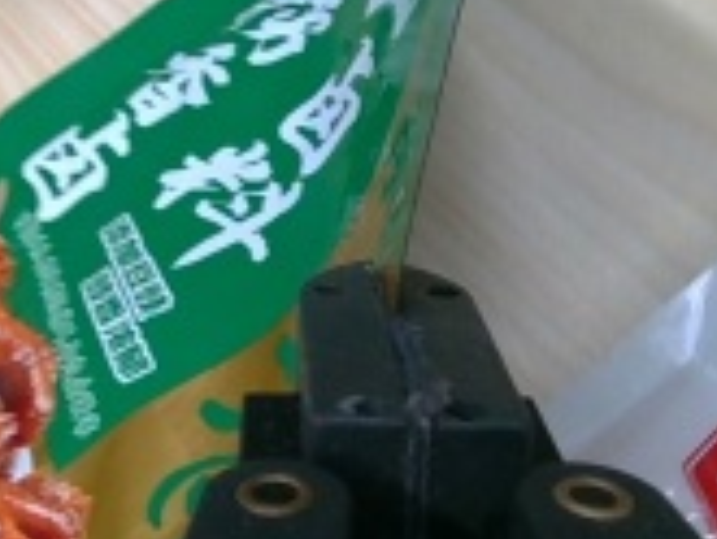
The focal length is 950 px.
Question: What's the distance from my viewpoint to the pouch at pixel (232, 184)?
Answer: about 17 centimeters

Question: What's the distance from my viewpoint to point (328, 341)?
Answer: about 9 centimeters

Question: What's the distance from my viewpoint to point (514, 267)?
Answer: about 21 centimeters

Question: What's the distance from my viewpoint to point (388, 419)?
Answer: about 8 centimeters

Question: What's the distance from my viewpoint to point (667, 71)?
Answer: about 22 centimeters

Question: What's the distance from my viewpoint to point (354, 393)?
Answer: about 8 centimeters

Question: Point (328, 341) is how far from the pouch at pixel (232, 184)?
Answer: about 8 centimeters

